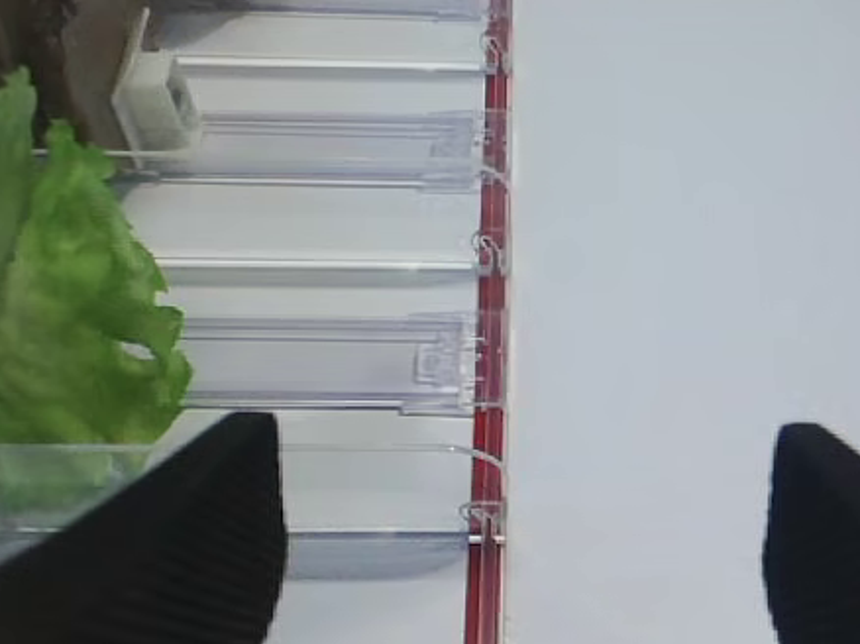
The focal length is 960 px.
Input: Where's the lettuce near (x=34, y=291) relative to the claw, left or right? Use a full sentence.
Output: The side of the gripper that the lettuce near (x=34, y=291) is on is the left.
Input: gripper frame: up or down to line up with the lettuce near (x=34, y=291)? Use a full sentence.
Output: In the tool frame, pointing straight at the lettuce near (x=34, y=291) requires the gripper to move down.
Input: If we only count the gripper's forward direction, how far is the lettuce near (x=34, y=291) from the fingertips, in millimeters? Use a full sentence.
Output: The axial distance from the jaws to the lettuce near (x=34, y=291) is 139 millimetres.
